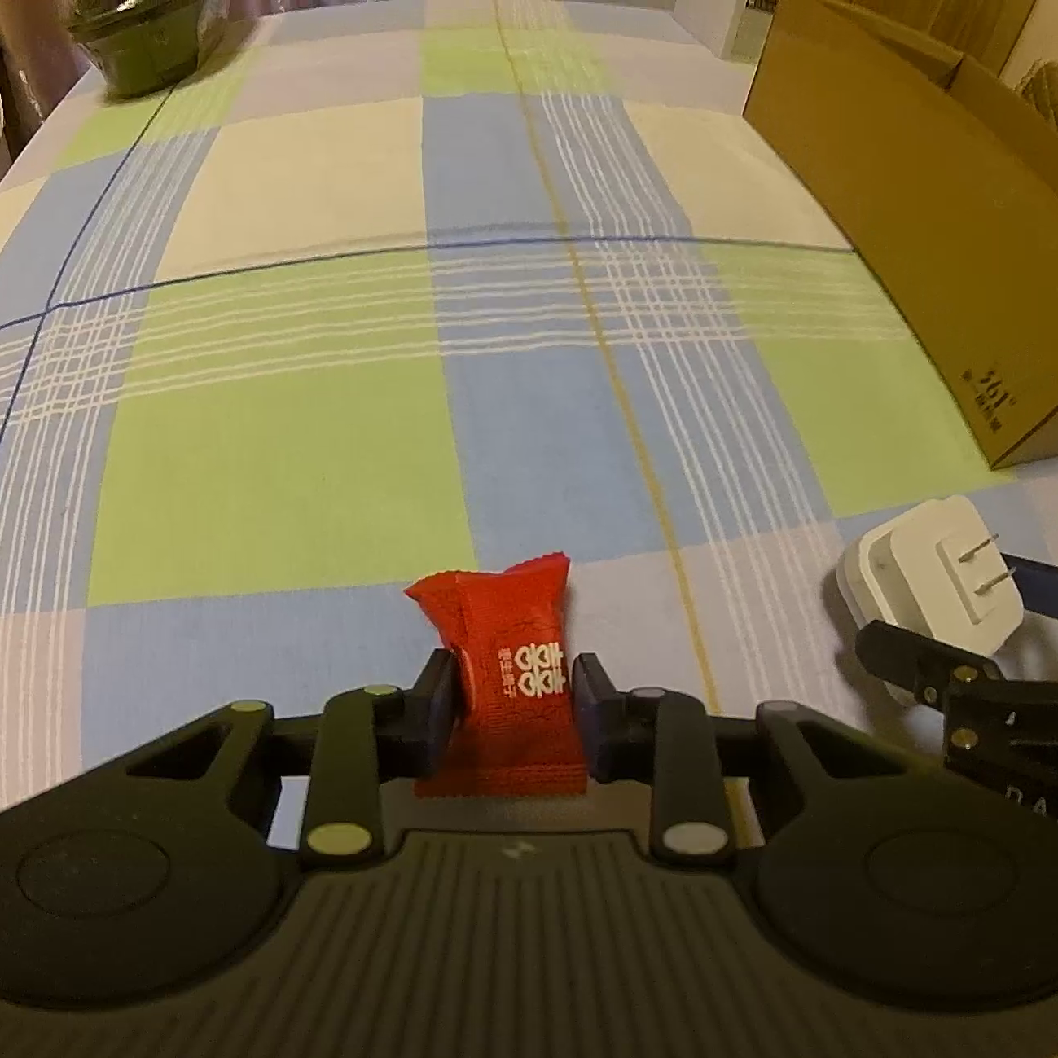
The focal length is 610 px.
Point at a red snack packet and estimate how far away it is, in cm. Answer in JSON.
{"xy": [513, 740], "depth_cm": 14.5}
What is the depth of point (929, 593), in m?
0.16
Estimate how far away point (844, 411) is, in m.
0.25
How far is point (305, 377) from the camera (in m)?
0.23
